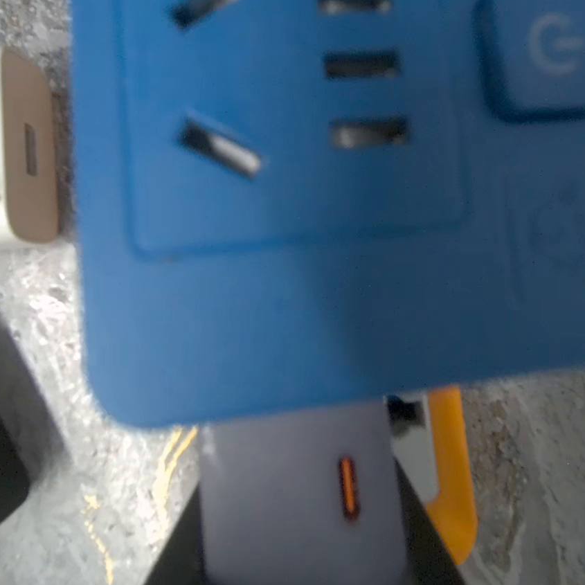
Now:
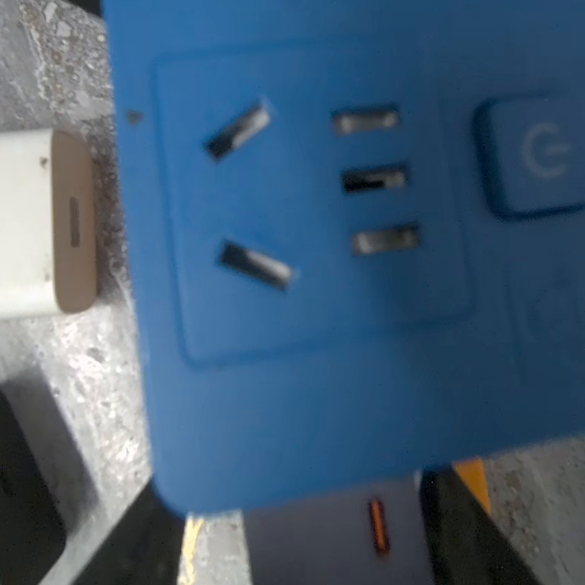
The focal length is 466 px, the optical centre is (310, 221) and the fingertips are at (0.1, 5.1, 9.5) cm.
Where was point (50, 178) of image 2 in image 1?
[0, 94]
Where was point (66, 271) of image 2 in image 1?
[21, 197]
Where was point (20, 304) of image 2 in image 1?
out of view
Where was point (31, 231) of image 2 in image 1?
out of view
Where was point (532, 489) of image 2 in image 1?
[518, 419]
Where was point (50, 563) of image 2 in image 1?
[10, 509]
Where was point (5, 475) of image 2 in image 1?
out of view
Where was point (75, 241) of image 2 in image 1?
[31, 170]
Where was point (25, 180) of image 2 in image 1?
out of view
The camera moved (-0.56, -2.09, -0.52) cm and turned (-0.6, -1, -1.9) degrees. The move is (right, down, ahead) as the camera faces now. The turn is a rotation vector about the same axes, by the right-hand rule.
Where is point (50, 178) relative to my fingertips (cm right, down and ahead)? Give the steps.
In image 1: (0, 94)
Lens distortion: small
Corrected for the turn = (0, 94) rotated by (0.6, 1, 1.9) degrees = (15, 80)
Shift in y = 80 - 178 = -98 px
Pixels from centre = 80 - 221 = -141 px
Depth = (focal length * move down - pixels from centre * move ahead) / shift = (466 * (-2.09) - (-141) * (-0.52)) / (-98) = (-973.94 - 73.32) / (-98) = -1047.26 / (-98) = 10.7 cm
Right of the camera = (x - centre x) * depth / focal length = (50 - 310) * 10.7 / 466 = -6.0 cm
Down from the camera = (y - centre y) * depth / focal length = (178 - 221) * 10.7 / 466 = -1.0 cm
From the fingertips = (right, down, depth) - fingertips = (-6.0, -1.0, 10.7) - (0.1, 5.1, 9.5) = (-6.1, -6.1, 1.2) cm
Is that point where the fingertips would close? no
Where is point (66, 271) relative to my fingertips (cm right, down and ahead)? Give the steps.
In image 1: (21, 197)
Lens distortion: small
Corrected for the turn = (21, 197) rotated by (0.6, 1, 1.9) degrees = (33, 183)
Shift in y = 183 - 271 = -88 px
Pixels from centre = 183 - 221 = -38 px
Depth = (focal length * move down - pixels from centre * move ahead) / shift = (466 * (-2.09) - (-38) * (-0.52)) / (-88) = (-973.94 - 19.76) / (-88) = -993.7 / (-88) = 11.3 cm
Right of the camera = (x - centre x) * depth / focal length = (66 - 310) * 11.3 / 466 = -5.9 cm
Down from the camera = (y - centre y) * depth / focal length = (271 - 221) * 11.3 / 466 = 1.2 cm
From the fingertips = (right, down, depth) - fingertips = (-5.9, 1.2, 11.3) - (0.1, 5.1, 9.5) = (-6.0, -3.9, 1.8) cm
Is that point where the fingertips would close? no
